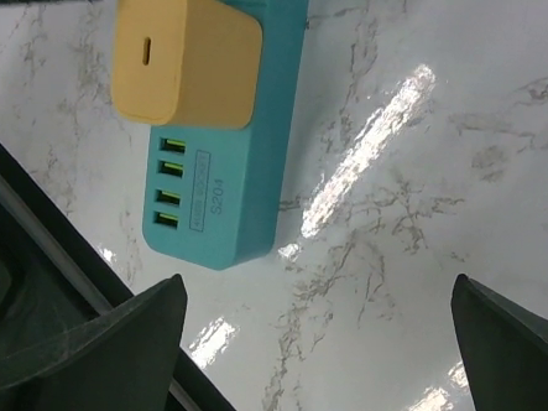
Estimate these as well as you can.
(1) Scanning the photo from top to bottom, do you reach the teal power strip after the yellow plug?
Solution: Yes.
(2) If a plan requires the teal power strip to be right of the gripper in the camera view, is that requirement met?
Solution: No.
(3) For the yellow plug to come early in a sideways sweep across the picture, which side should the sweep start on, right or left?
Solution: Left.
